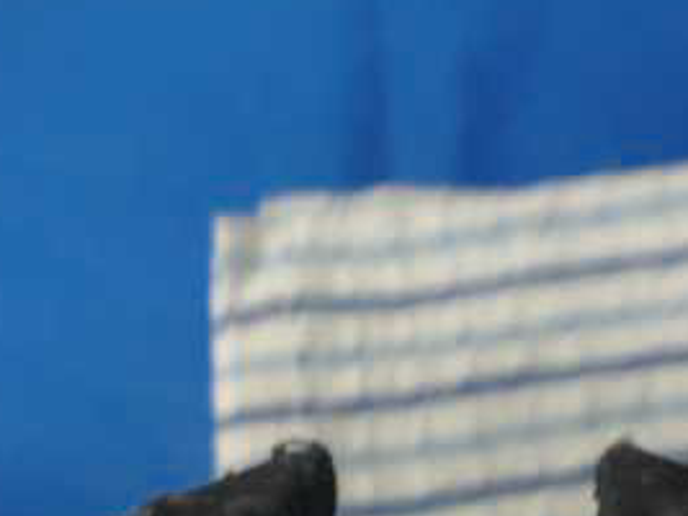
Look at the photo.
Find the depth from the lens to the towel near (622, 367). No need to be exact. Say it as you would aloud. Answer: fifteen inches
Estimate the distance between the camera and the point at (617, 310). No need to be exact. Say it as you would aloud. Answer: sixteen inches
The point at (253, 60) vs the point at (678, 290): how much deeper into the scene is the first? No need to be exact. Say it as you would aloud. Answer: three inches
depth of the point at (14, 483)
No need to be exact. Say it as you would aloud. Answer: sixteen inches
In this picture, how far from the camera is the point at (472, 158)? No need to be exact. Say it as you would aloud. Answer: seventeen inches
